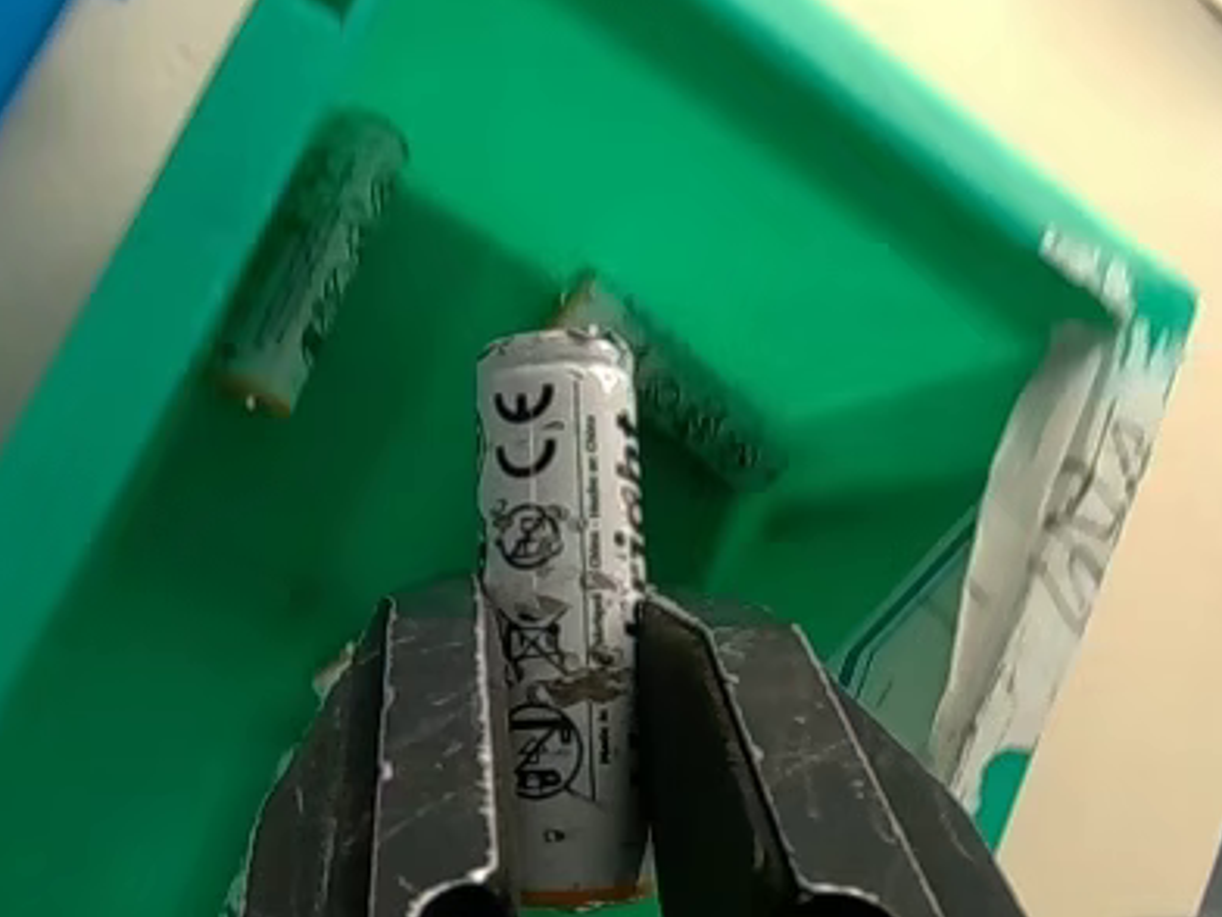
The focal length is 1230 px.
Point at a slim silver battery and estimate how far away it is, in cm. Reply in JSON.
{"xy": [556, 391], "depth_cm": 10.8}
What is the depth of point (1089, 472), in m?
0.152
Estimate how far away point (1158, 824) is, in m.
0.249
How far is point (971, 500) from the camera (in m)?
0.164
